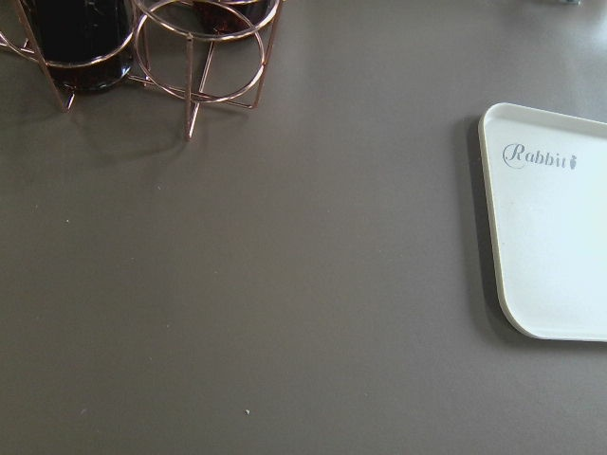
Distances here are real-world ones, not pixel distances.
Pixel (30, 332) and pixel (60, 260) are 5 cm apart.
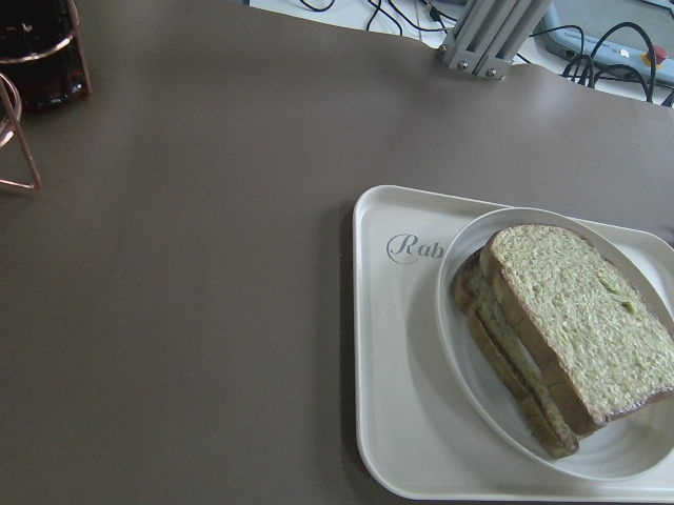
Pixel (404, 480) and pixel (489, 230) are 21 cm apart.
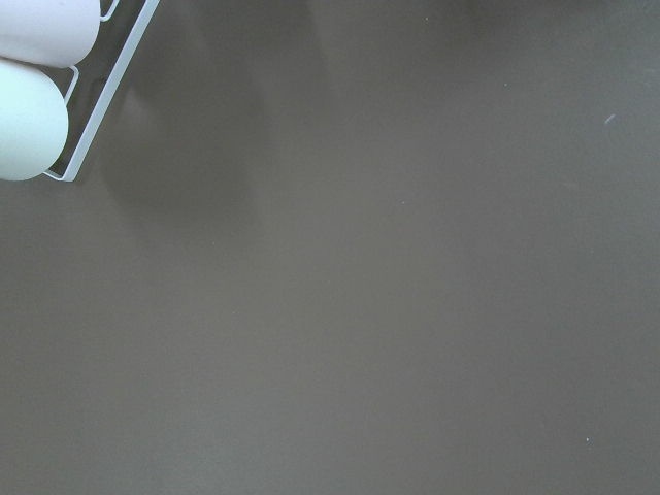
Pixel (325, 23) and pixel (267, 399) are 30 cm apart.
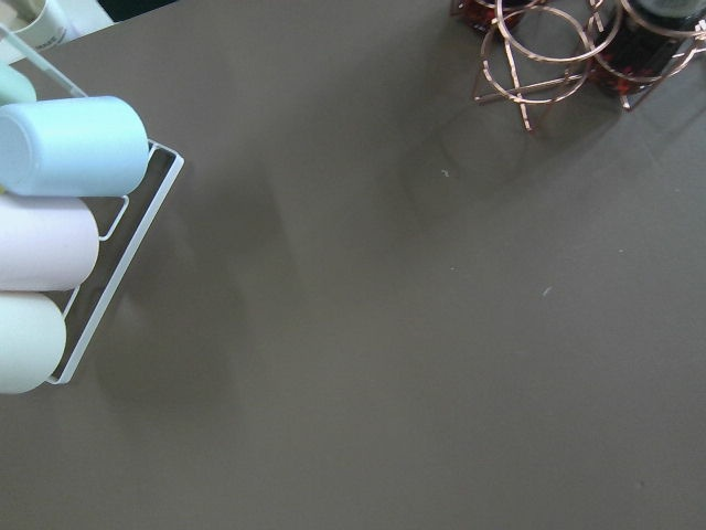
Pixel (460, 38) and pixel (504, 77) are 6 cm apart.
